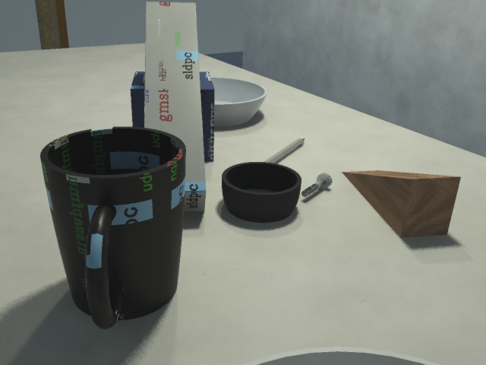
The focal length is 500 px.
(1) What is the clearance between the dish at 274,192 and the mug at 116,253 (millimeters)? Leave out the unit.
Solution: 79
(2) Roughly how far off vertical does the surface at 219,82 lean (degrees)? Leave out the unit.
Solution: 21
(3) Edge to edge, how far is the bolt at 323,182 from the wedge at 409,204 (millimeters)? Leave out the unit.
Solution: 24
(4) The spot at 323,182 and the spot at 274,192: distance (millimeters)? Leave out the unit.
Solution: 48
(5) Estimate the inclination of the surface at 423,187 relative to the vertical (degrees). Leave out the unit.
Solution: 0
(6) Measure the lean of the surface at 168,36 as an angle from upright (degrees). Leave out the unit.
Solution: 55
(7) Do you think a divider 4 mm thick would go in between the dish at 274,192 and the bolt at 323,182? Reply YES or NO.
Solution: YES
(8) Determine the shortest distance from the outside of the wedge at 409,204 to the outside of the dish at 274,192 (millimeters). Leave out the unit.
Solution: 65
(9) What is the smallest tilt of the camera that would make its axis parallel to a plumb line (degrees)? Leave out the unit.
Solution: 65
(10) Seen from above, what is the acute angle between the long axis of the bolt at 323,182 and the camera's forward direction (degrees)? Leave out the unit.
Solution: 36
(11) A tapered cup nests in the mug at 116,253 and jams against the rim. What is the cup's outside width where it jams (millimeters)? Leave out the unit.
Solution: 72
